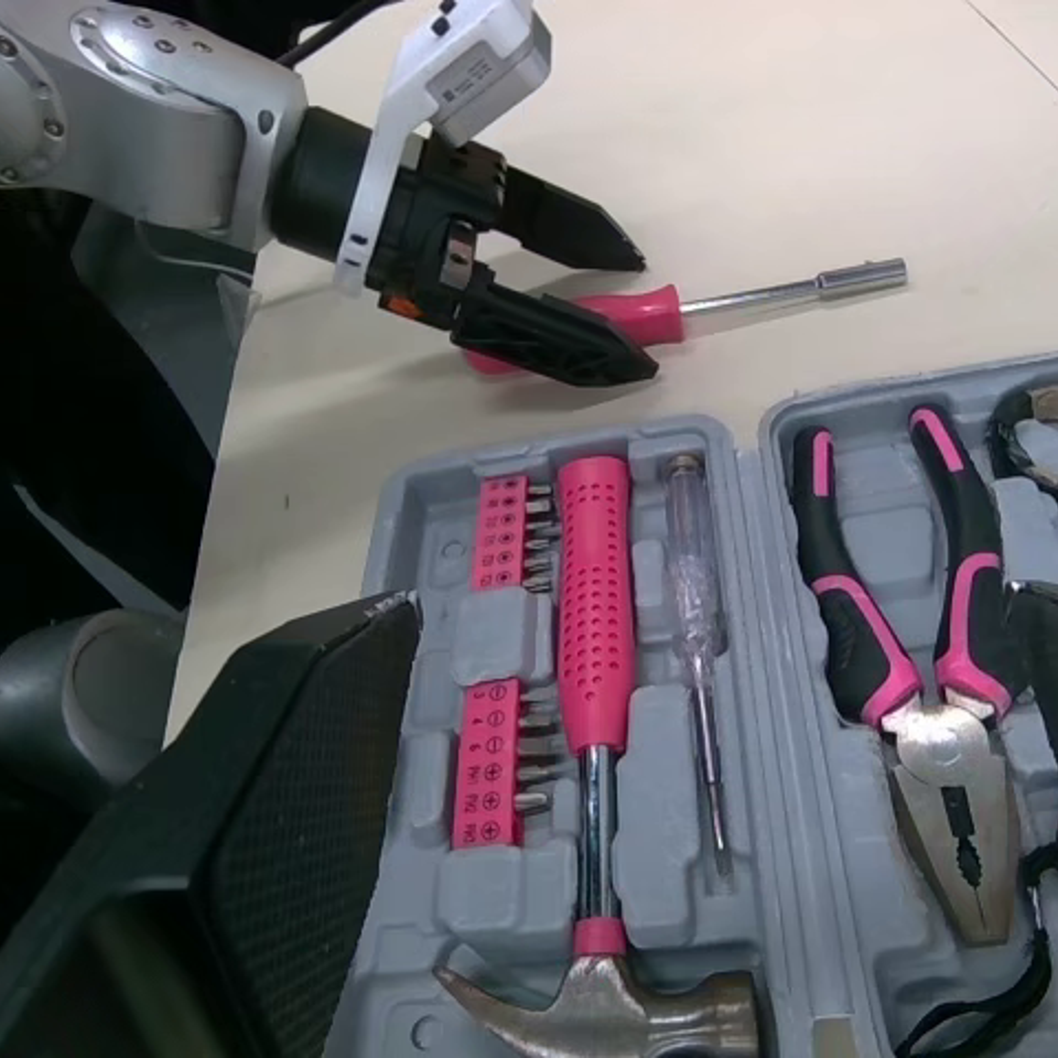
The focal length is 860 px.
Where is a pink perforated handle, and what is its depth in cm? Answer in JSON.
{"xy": [594, 622], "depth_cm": 24.7}
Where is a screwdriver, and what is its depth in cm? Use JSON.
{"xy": [653, 318], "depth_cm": 32.7}
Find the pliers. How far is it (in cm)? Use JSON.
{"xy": [951, 787], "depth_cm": 20.0}
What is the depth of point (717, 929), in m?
0.199
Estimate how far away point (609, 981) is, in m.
0.190
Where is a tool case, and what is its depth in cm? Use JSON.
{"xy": [825, 909], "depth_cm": 19.1}
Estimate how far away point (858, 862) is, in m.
0.195
